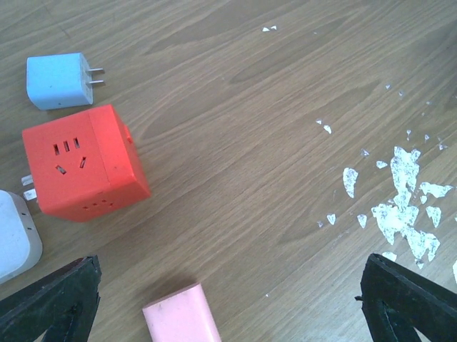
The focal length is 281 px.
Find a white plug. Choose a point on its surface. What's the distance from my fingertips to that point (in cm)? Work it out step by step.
Where the fingertips would meet: pixel (229, 274), depth ≈ 9.5 cm
White plug: pixel (13, 238), depth ≈ 19.8 cm
Ahead = object depth − fingertip depth = 19.8 − 9.5 = 10.3 cm
Right of the fingertips ≈ -15.4 cm
Down from the fingertips ≈ 1.2 cm
Distance = √(ahead² + right² + down²) = √(10.3² + (-15.4)² + 1.2²) = 18.6 cm
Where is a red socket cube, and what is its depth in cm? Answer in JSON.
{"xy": [82, 160], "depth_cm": 17.6}
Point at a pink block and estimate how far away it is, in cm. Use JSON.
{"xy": [182, 316], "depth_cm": 18.3}
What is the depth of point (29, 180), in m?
0.200
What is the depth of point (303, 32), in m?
0.292
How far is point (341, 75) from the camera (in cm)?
28.0
